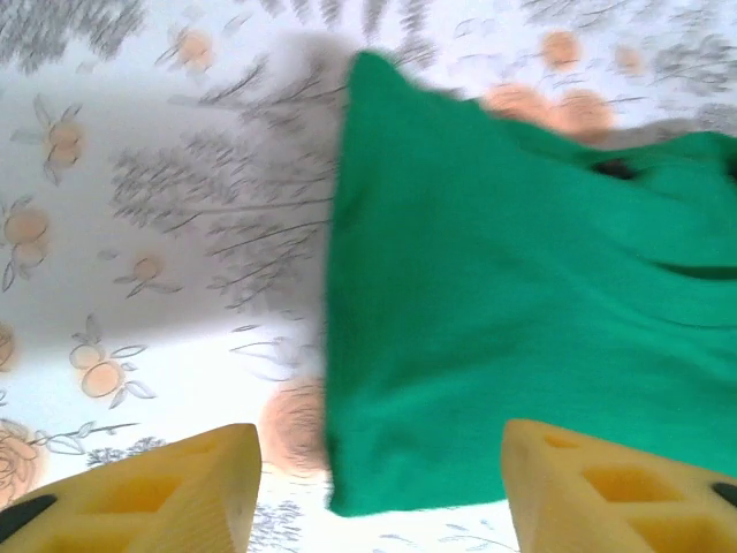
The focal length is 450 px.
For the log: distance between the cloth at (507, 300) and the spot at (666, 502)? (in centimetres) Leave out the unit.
10
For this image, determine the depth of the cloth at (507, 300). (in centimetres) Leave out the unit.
16
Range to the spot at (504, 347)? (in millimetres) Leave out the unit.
155
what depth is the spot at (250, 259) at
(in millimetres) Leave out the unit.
179
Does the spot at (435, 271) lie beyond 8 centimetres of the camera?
Yes.
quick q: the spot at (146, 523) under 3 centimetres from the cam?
No.
